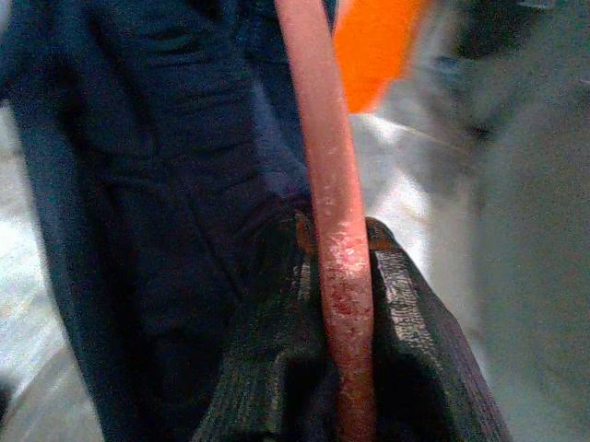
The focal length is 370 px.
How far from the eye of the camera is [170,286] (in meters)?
0.097

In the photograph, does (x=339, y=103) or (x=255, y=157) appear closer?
(x=339, y=103)

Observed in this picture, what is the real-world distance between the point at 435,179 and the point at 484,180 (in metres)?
0.134

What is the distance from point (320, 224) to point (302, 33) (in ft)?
0.113

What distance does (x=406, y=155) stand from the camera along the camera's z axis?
0.980 meters

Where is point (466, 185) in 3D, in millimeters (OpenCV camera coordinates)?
(443, -80, 952)

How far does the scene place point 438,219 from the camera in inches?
36.04

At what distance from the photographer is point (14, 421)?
1.910 feet

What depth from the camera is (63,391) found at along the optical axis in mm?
609

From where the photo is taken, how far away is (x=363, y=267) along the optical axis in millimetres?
64

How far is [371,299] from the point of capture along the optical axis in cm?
6.4

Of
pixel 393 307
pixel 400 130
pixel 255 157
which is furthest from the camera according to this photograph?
pixel 400 130

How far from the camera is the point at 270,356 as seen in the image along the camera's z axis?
0.054 m

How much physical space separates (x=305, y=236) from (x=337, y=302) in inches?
0.58

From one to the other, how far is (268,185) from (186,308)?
3.9cm

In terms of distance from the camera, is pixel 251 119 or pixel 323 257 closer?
pixel 323 257

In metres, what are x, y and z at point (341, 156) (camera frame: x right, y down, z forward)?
(0.008, -0.010, 0.064)

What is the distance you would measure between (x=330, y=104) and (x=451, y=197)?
970 mm

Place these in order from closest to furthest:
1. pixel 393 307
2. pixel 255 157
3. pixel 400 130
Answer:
pixel 393 307 → pixel 255 157 → pixel 400 130

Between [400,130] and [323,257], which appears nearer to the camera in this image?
[323,257]

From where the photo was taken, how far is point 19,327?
0.637 metres

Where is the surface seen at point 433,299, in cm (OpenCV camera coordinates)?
(2.3, 1.4, 6.1)
